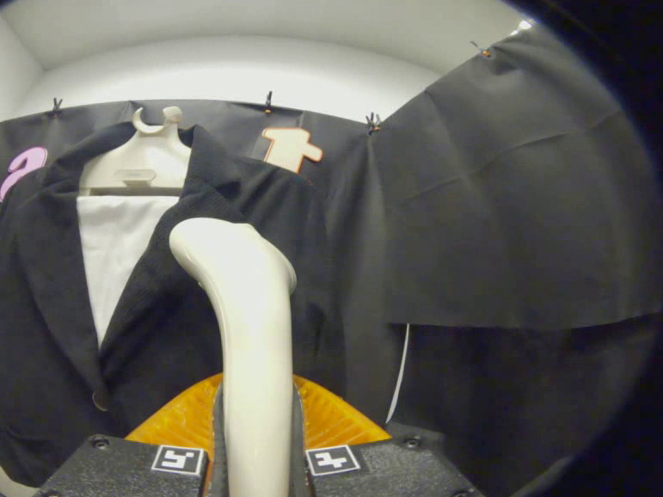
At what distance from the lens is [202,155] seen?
0.244m

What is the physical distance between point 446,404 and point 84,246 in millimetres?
834

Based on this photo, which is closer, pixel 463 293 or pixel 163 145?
pixel 163 145

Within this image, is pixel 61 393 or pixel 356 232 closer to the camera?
pixel 61 393

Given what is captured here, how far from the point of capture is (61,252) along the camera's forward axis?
161 millimetres

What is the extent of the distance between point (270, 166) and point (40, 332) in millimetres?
307

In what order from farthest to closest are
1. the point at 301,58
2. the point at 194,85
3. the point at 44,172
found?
the point at 301,58 > the point at 194,85 > the point at 44,172

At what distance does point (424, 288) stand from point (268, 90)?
3.168 ft

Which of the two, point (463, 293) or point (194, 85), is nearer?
point (463, 293)

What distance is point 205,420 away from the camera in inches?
2.92

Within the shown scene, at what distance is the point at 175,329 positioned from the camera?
0.620 feet

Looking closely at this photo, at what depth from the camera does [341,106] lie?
98.8 cm

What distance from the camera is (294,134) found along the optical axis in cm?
81.5

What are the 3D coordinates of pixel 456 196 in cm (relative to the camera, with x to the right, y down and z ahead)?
(31.5, -14.6, 62.2)

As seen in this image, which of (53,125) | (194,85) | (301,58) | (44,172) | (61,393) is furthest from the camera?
(301,58)

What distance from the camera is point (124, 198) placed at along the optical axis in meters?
0.209

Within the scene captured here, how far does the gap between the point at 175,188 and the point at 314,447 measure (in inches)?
10.51

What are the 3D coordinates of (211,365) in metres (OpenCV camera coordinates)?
(-0.094, 0.110, 0.192)

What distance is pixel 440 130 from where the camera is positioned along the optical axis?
0.654 metres

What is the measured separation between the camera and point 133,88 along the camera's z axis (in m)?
0.723

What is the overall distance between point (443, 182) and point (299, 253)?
55.7 centimetres

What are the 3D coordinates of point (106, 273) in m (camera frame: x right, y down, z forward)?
(-0.194, 0.024, 0.183)

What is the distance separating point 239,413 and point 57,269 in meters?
0.226
